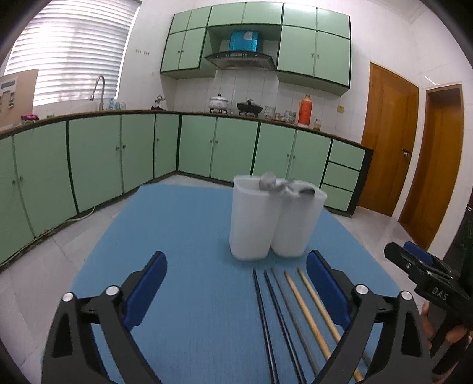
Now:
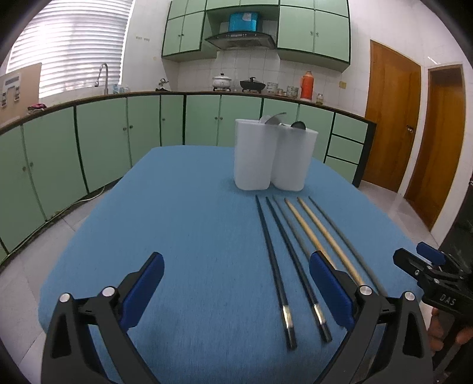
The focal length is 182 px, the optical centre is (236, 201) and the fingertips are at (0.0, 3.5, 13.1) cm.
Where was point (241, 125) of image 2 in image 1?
[242, 194]
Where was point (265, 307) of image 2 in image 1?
out of view
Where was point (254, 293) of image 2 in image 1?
out of view
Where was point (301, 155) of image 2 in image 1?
[307, 224]
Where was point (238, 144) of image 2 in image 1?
[238, 214]
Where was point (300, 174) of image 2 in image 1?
[303, 242]
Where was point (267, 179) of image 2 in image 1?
[267, 248]
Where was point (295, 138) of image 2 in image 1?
[301, 205]
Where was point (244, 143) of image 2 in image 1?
[244, 213]
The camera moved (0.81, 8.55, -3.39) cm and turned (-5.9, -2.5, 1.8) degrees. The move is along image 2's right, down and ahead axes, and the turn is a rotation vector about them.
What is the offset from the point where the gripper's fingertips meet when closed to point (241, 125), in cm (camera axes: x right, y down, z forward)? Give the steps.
Match in image 1: (242, 194)
Lens distortion: too large to triangulate
Depth: about 27.1 cm
Right of the camera: about 0.8 cm
Down from the camera: about -12.1 cm
From the fingertips = (right, down, depth) - fingertips = (0.8, -12.1, 27.1) - (0.0, 3.5, 13.1) = (0.8, -15.6, 14.0) cm
Between the fingers? no
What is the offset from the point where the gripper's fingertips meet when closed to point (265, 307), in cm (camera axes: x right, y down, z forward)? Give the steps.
Match in image 1: out of view, so can't triangulate
Depth: about 14.0 cm
Right of the camera: about 2.5 cm
Down from the camera: about 9.4 cm
From the fingertips = (right, down, depth) - fingertips = (2.5, 9.4, 14.0) - (0.0, 3.5, 13.1) = (2.5, 5.9, 0.9) cm
Between the fingers? no
